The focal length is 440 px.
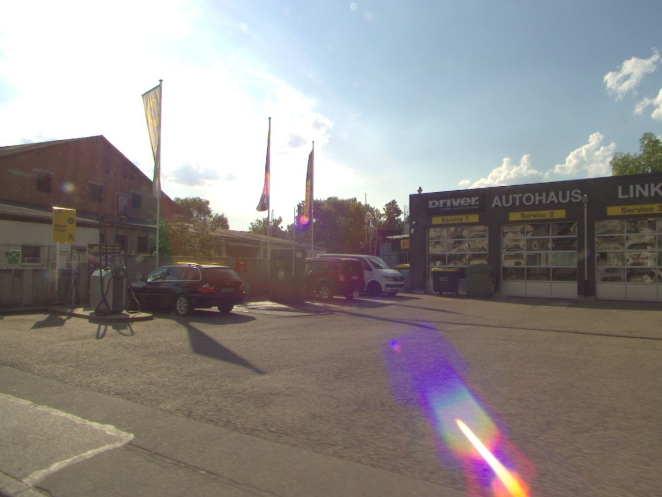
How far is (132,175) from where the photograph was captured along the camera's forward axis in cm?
3640

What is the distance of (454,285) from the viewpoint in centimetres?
2098

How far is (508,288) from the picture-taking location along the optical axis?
69.5 feet

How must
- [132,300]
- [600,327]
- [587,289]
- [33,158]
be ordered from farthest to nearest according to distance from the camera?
[33,158] > [587,289] > [132,300] > [600,327]

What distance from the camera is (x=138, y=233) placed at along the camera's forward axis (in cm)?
2739

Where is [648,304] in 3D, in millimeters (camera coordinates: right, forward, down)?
(12711, 17369, 2137)

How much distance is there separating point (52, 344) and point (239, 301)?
229 inches

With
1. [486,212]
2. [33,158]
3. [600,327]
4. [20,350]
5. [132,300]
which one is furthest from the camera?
[33,158]

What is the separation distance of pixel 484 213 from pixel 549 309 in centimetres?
713

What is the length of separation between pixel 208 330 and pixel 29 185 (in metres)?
25.5

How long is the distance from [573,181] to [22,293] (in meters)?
21.3

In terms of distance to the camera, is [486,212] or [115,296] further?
[486,212]

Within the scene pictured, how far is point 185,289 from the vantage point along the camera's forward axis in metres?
12.4

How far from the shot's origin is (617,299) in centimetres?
1864

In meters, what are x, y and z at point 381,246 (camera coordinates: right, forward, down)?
(3.23, 27.95, -0.11)

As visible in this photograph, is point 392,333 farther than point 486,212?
No

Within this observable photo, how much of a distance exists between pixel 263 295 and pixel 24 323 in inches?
443

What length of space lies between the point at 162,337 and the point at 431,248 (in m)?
18.4

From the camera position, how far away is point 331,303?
17.4 m

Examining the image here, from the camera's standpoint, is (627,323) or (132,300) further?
(132,300)

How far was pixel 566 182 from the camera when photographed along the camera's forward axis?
1955 centimetres

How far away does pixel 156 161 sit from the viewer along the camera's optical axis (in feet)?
57.1

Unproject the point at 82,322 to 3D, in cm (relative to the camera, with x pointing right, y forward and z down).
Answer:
(-572, 1031, 164)
